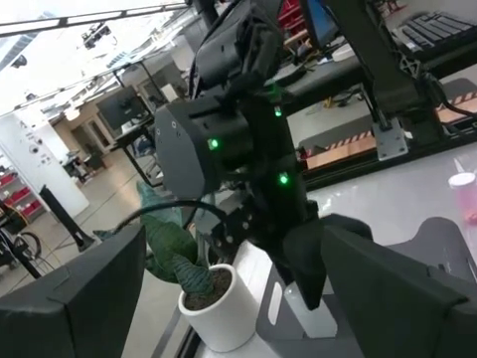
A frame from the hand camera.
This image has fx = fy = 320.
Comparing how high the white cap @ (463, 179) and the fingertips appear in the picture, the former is higher.
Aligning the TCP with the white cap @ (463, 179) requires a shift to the right.
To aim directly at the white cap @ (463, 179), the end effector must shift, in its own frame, down.
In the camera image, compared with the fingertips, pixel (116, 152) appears higher.
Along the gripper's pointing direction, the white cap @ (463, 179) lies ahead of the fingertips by 274 mm.
